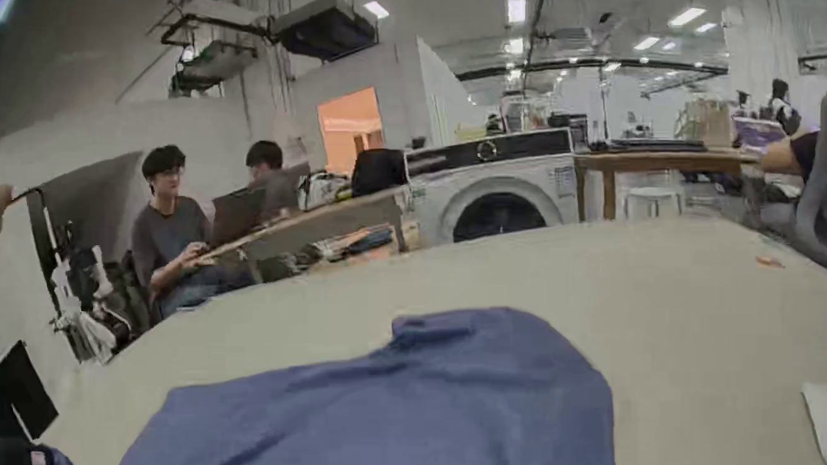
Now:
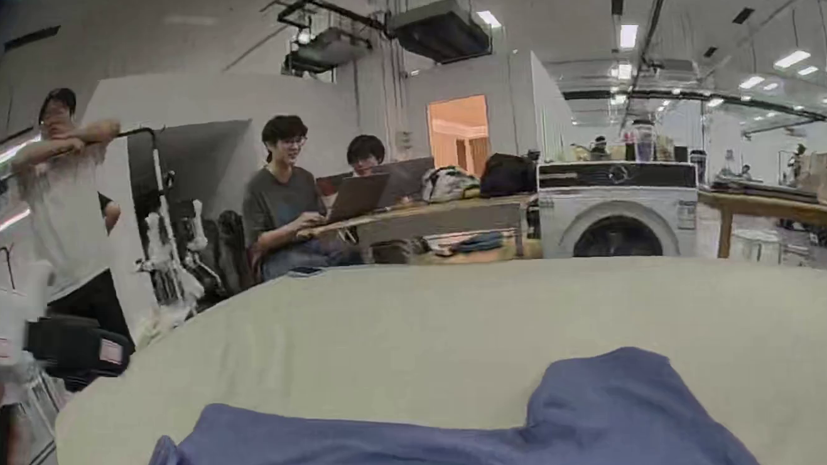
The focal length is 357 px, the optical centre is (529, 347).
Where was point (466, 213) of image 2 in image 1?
[340, 215]
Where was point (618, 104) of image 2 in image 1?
[514, 79]
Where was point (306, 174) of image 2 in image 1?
[191, 202]
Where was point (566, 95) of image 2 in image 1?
[459, 76]
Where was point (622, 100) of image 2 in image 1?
[518, 75]
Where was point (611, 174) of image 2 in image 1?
[479, 151]
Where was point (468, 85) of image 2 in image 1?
[356, 79]
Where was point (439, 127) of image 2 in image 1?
[331, 126]
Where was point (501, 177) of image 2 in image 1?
[371, 173]
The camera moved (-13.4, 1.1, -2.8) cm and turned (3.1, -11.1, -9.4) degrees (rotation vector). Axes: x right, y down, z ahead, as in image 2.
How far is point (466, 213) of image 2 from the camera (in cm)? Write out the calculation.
Same point in image 1: (340, 215)
Lens distortion: too large to triangulate
Estimated depth ≈ 121.4 cm
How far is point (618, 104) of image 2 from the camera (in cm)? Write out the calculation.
Same point in image 1: (514, 79)
Lens distortion: too large to triangulate
Estimated depth ≈ 645.7 cm
